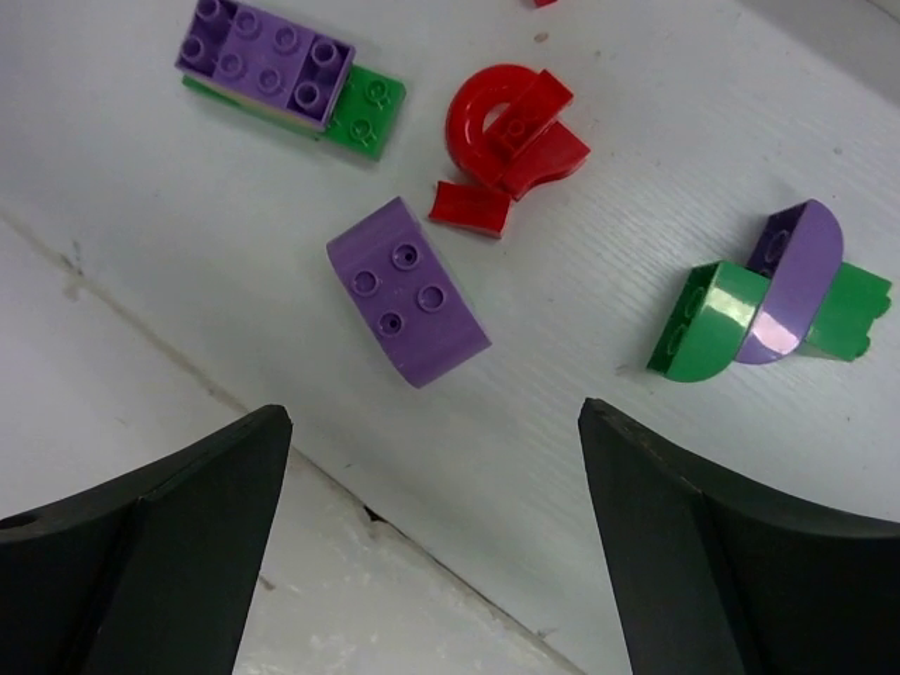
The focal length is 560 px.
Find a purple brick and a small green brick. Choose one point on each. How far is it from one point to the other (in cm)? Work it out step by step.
Purple brick: pixel (398, 284), depth ≈ 18.3 cm
Small green brick: pixel (370, 101), depth ≈ 21.8 cm
Offset across the image ≈ 7.7 cm
Depth offset = 21.8 - 18.3 = 3.5 cm
Distance = √(offset across the image² + depth offset²) = √(7.7² + 3.5²) = 8.5 cm
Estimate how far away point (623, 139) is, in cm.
23.0
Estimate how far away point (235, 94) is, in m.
0.211
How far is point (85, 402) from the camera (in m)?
0.254
